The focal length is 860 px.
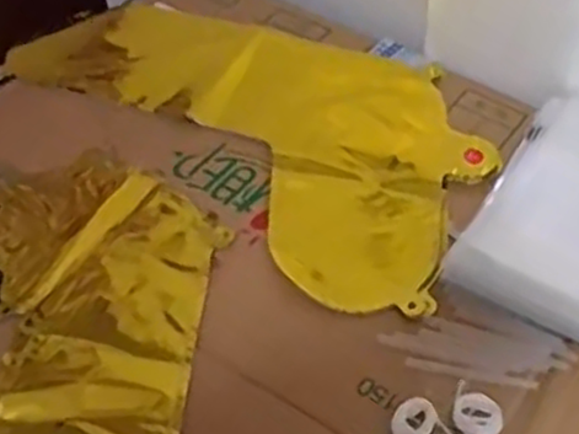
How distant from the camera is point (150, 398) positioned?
0.508 metres

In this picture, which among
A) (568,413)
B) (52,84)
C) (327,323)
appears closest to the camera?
(568,413)

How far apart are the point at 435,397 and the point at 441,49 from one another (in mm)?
336

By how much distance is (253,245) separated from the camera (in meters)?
0.586

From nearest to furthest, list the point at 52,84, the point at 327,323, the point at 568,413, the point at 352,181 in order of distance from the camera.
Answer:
the point at 568,413
the point at 327,323
the point at 352,181
the point at 52,84

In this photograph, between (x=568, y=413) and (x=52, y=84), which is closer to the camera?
(x=568, y=413)

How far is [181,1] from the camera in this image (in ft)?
2.545

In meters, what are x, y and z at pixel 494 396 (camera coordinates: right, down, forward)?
(0.121, 0.105, 0.499)

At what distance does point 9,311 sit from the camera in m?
0.556

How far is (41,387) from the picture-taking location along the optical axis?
52.2 centimetres

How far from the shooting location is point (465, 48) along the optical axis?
704 millimetres

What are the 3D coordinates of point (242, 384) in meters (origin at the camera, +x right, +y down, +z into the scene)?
(-0.025, 0.096, 0.513)

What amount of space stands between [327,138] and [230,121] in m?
0.078

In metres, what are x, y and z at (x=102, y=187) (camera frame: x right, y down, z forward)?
(-0.130, -0.022, 0.634)

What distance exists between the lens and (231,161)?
0.639 metres

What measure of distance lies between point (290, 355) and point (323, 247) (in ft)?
0.276

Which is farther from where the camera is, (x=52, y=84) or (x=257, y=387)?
(x=52, y=84)

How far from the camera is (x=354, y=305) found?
545mm

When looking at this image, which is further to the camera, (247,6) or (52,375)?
(247,6)

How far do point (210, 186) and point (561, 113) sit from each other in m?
0.270

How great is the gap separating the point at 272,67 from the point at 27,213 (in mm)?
216

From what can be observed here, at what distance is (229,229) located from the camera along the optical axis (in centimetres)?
59.6

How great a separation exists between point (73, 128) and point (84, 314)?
0.177 m
